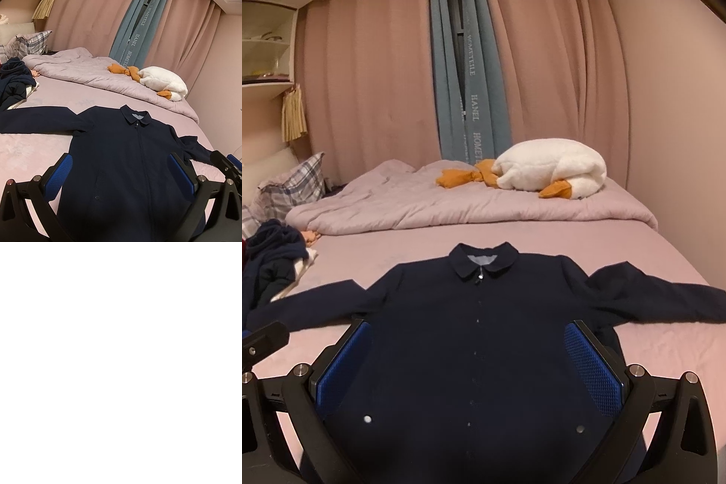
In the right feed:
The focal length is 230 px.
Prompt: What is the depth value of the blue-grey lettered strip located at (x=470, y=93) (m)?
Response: 1.21 m

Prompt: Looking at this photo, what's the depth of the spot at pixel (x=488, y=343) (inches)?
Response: 15 in

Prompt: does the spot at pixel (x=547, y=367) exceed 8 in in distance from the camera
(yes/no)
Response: yes

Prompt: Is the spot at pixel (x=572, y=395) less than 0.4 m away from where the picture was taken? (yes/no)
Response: yes

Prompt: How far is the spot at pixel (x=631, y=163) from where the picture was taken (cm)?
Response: 131 cm

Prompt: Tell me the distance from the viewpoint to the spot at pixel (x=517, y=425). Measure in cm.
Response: 23 cm

